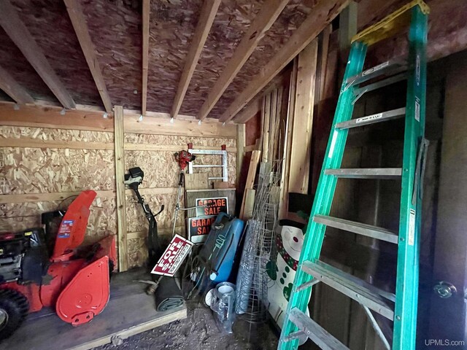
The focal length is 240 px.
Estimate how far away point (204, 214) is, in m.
2.971
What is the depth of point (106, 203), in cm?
268.1
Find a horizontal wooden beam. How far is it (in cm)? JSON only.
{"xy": [179, 127], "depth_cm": 295.3}
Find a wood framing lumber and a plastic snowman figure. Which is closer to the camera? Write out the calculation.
Wood framing lumber: pixel (121, 189), depth ≈ 269.4 cm
Plastic snowman figure: pixel (284, 270), depth ≈ 192.5 cm
Compare the depths: 192.5 < 269.4
Closer: plastic snowman figure
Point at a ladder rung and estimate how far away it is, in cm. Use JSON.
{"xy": [350, 286], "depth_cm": 120.9}
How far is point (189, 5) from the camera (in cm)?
151.0
